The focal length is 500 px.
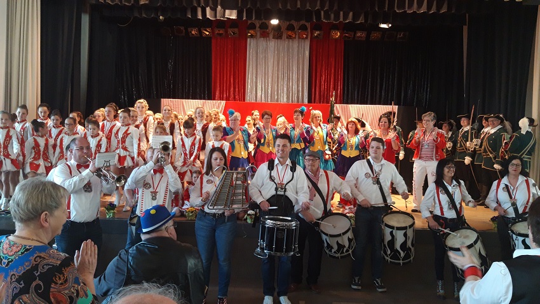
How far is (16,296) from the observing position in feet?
6.75

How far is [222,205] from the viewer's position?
4.75 meters

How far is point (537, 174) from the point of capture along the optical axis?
8.64 meters

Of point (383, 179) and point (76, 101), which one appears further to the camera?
point (76, 101)

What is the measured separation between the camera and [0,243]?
2.26m

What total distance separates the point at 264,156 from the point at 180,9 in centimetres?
402

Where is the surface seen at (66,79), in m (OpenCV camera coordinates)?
(-4.17, -1.49, 10.21)

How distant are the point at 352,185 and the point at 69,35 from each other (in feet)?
23.8

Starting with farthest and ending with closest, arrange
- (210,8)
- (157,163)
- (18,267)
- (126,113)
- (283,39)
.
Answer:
(283,39), (210,8), (126,113), (157,163), (18,267)

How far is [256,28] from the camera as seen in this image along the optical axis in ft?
45.9

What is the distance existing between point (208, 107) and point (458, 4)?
6.32 m

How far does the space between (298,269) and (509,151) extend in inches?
184

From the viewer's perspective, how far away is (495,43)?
9.68 m

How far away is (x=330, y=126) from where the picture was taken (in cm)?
880

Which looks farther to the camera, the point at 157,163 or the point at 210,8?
the point at 210,8

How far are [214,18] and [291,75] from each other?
4177mm

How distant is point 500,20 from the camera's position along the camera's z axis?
379 inches

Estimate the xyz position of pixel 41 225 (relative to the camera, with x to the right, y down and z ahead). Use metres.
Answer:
(-1.07, 0.34, 2.34)

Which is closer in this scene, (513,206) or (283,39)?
(513,206)

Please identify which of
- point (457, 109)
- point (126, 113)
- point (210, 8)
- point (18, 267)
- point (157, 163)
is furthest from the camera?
point (457, 109)

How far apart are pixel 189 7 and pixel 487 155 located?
6262 millimetres

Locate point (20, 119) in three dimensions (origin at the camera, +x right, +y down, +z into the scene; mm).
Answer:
(-3999, -523, 7969)

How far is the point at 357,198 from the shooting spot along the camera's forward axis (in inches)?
228
